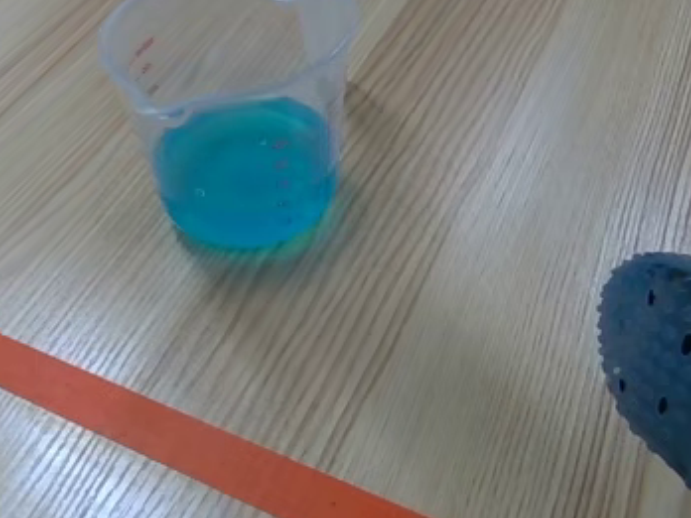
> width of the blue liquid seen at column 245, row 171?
It measures about 2.7 in.
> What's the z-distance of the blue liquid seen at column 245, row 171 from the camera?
Roughly 11.2 in from the viewpoint.
